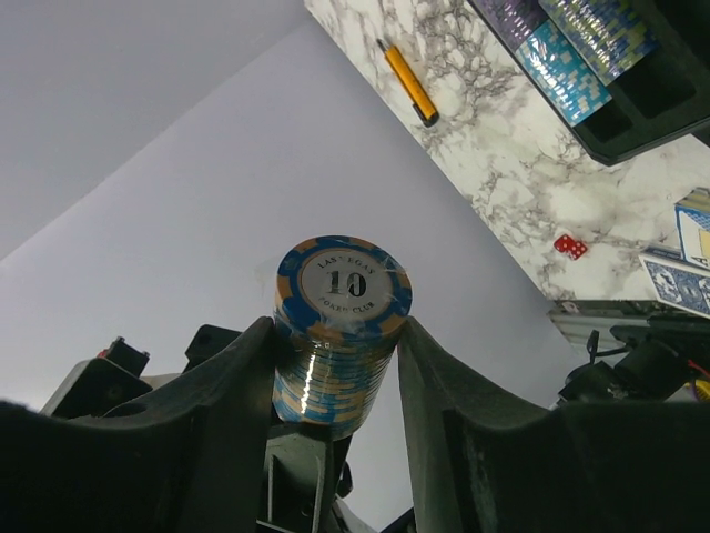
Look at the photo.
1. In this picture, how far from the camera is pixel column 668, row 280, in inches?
16.4
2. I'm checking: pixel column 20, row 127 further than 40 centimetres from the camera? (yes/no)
Yes.
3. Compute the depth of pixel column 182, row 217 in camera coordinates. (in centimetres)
83.4
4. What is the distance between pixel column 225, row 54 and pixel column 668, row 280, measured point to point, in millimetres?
778
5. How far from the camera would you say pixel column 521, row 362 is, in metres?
0.807
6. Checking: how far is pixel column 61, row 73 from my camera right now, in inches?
23.7
